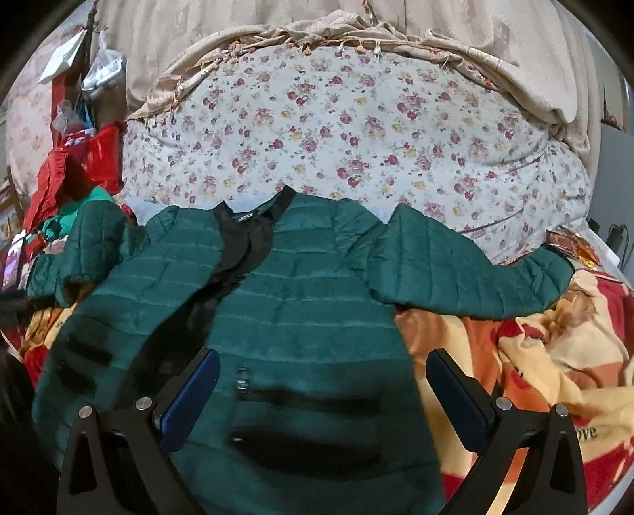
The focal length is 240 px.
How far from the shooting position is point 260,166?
1.650ft

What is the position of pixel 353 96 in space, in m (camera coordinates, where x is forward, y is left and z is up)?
(0.437, -0.078, 0.420)

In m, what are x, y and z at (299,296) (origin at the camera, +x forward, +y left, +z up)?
(0.296, 0.024, -0.020)

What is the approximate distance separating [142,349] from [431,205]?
0.54m

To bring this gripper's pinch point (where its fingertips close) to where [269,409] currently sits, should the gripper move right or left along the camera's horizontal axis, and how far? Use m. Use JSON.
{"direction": "left", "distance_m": 0.041}

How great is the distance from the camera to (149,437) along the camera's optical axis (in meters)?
0.04

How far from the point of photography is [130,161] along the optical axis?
1.871 ft

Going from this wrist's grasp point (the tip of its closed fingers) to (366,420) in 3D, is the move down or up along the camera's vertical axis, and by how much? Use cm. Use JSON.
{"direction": "down", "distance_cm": 7.3}

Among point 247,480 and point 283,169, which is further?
point 283,169

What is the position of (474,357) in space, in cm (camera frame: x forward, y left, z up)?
(23.0, -17.9, -8.9)

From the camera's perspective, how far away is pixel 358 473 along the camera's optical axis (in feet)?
0.43

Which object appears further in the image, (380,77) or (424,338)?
(380,77)

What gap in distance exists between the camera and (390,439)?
152 mm

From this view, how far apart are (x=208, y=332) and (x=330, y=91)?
0.56m

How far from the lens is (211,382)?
0.09 m

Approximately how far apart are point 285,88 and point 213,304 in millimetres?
528

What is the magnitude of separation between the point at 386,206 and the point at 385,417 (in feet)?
1.32

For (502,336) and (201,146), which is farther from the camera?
(201,146)

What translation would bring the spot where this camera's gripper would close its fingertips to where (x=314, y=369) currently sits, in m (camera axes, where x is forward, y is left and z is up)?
(0.075, 0.005, -0.041)

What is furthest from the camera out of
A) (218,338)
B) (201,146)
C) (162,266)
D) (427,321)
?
(201,146)

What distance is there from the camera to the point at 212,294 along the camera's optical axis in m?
0.27

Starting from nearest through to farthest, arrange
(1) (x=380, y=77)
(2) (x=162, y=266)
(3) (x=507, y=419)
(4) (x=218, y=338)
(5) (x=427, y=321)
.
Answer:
(3) (x=507, y=419), (4) (x=218, y=338), (5) (x=427, y=321), (2) (x=162, y=266), (1) (x=380, y=77)

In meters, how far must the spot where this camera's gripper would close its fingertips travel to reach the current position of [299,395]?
0.08

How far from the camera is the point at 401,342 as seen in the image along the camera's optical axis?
0.23m

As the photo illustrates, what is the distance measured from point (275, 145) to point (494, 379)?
0.58 meters

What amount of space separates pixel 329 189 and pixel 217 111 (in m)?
0.40

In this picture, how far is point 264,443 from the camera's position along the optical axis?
15.0cm
